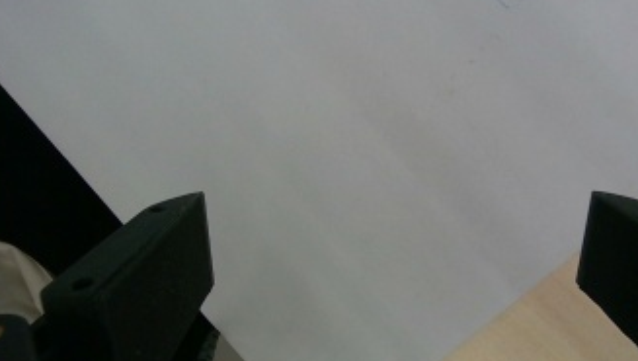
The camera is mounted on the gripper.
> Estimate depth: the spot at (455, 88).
25.9 centimeters
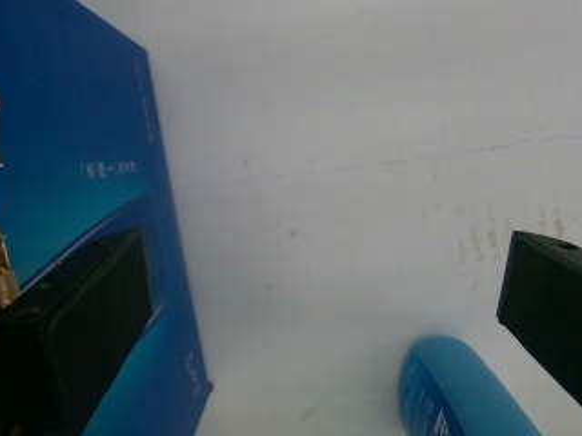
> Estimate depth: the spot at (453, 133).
24.5 centimeters
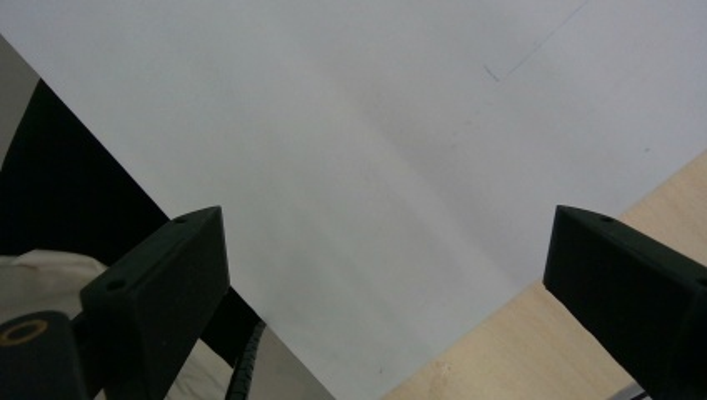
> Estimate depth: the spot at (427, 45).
28.3 centimeters
